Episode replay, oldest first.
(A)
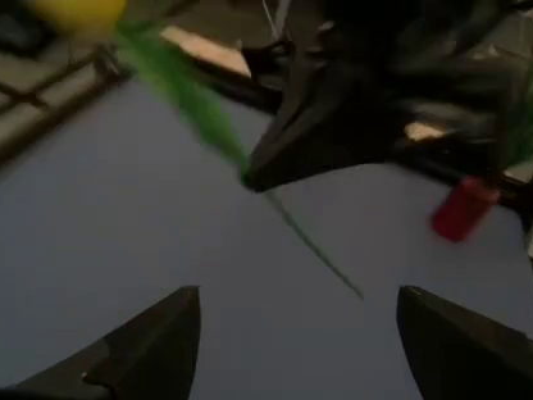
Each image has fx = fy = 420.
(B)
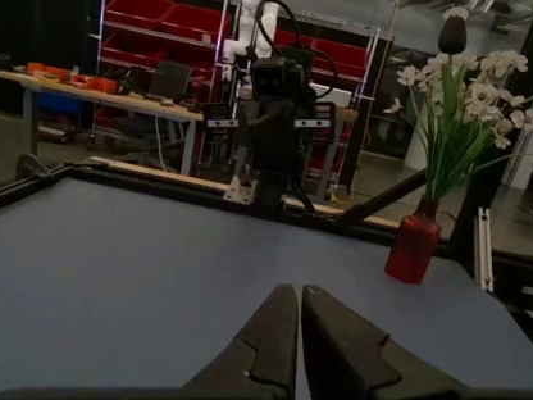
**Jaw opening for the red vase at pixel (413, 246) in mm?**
56

